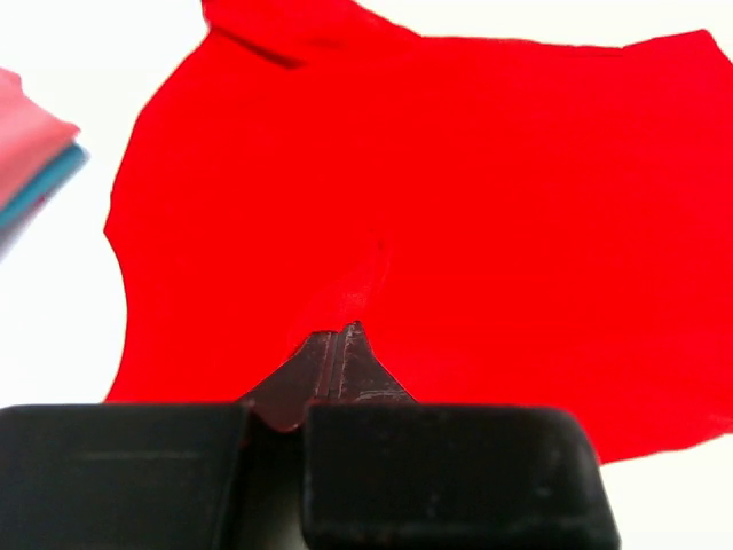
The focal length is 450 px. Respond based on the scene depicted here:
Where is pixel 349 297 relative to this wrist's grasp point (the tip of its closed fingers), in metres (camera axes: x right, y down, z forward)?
(0.000, -0.004, 0.182)

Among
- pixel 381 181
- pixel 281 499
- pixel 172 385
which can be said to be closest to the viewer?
pixel 281 499

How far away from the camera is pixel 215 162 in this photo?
332mm

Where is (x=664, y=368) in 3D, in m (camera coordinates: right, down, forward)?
(0.250, 0.072, 0.362)

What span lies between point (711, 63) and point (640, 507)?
40.3cm

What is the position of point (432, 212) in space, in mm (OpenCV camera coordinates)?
(59, -53, 357)

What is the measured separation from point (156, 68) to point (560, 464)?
39.1 cm

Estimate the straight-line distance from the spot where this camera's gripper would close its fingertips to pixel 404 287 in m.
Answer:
0.198

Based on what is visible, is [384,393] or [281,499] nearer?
[281,499]

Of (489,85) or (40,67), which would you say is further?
(489,85)

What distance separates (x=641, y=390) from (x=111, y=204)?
0.428 metres

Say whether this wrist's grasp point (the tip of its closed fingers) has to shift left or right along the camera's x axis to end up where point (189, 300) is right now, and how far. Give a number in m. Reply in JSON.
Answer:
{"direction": "left", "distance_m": 0.113}

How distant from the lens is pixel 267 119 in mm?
347

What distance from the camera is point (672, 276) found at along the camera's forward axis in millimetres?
380

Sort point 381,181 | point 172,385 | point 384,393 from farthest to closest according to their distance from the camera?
1. point 381,181
2. point 172,385
3. point 384,393

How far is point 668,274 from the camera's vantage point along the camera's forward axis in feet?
1.246

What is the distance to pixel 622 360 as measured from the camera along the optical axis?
14.13 inches

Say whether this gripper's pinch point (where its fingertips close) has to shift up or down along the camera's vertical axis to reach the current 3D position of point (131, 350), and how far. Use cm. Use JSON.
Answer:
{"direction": "down", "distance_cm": 3.1}

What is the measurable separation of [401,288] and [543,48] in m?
0.256

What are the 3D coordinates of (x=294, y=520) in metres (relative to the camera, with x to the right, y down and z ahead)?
(-0.009, 0.034, 0.064)

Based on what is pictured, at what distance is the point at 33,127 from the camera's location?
276 mm

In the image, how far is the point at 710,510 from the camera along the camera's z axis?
351 millimetres

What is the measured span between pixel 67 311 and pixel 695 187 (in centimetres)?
51.9

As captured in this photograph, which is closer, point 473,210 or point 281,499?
point 281,499

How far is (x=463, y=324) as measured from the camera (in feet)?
1.133

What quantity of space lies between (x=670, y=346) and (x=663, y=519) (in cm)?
13.4

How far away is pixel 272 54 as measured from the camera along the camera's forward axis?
35.1cm
